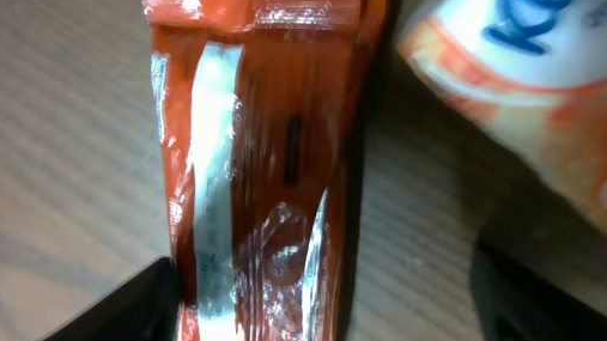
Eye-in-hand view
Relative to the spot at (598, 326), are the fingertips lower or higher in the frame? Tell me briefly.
In the frame, the fingertips appear higher than the spot at (598, 326).
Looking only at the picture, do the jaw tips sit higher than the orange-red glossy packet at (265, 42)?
No.
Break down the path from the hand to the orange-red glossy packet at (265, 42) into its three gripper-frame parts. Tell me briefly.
You'd move 1.0 centimetres left, 5.7 centimetres up and 0.5 centimetres forward.
